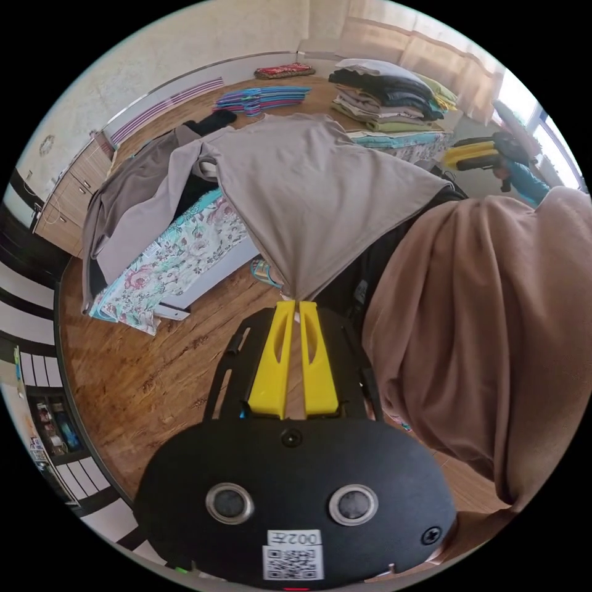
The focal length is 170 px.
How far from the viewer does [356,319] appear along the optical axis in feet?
0.648

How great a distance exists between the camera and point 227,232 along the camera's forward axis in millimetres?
529

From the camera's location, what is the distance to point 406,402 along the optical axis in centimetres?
15.4

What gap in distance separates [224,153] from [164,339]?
96.4 centimetres

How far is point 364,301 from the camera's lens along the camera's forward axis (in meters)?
0.190

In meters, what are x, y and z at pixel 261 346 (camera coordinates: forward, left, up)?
(0.084, 0.019, -0.023)

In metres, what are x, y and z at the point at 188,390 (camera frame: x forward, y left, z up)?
(0.751, 0.593, -0.482)

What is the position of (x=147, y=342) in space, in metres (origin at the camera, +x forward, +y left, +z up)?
(0.803, 0.921, -0.257)

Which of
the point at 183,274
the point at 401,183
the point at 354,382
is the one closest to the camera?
the point at 354,382

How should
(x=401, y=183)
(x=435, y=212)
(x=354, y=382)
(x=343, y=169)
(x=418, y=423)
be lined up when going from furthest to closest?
(x=343, y=169) > (x=401, y=183) > (x=435, y=212) > (x=418, y=423) > (x=354, y=382)

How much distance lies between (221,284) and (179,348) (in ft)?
1.411

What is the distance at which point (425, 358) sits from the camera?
0.453 feet

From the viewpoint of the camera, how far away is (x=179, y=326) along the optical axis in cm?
82.9

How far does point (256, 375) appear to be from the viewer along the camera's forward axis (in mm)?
71

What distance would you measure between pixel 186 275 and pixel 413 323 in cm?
66.2

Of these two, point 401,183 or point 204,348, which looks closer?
point 401,183

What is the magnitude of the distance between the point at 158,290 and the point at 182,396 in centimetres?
63.7

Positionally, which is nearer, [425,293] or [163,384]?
[425,293]

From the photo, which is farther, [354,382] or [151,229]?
[151,229]

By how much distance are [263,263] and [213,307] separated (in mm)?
348

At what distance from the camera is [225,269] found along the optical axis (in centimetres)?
75.7

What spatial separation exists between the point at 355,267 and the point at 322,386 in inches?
6.61

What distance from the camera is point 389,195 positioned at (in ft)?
0.799
